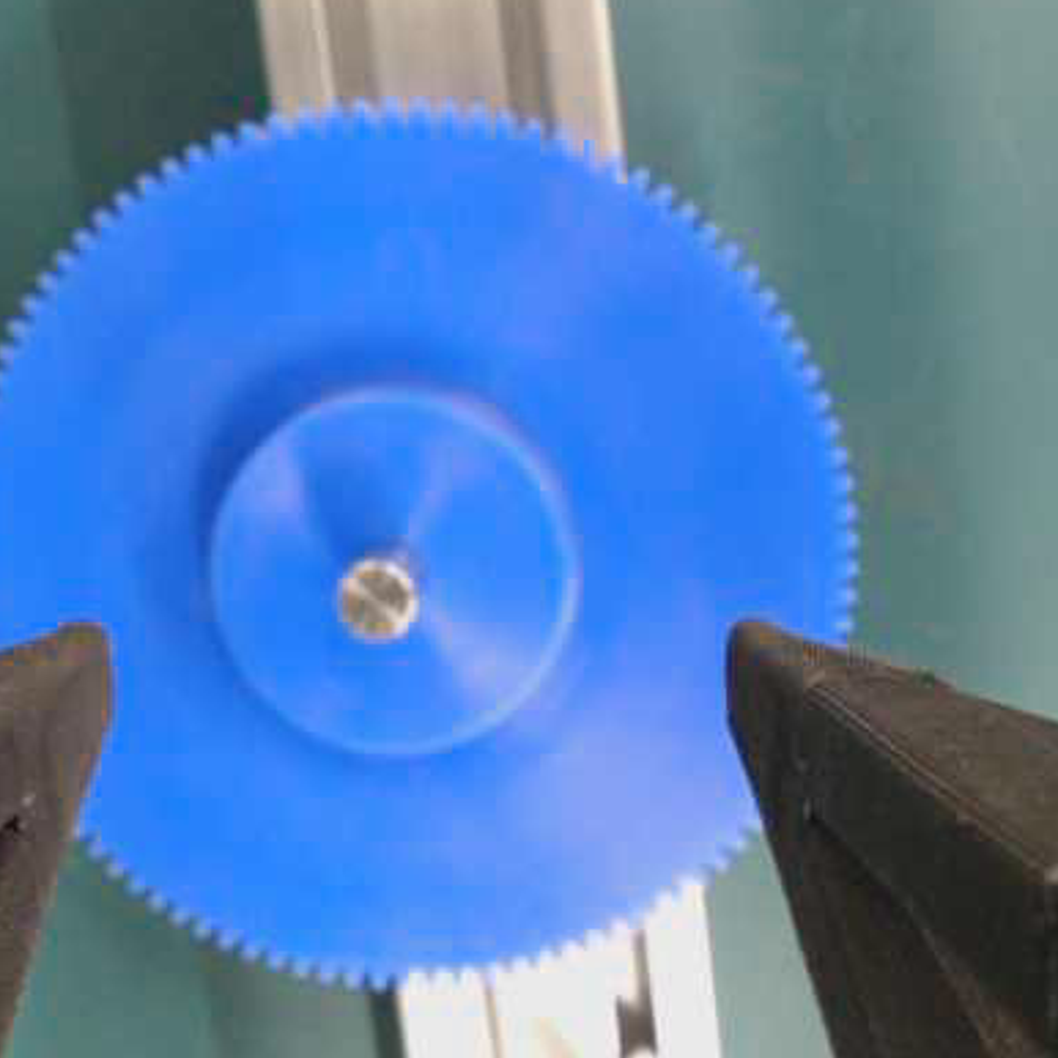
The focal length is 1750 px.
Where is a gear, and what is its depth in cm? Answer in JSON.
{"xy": [415, 439], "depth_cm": 28.5}
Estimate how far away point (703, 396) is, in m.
0.287
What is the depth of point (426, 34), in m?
0.318
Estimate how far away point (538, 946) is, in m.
0.307
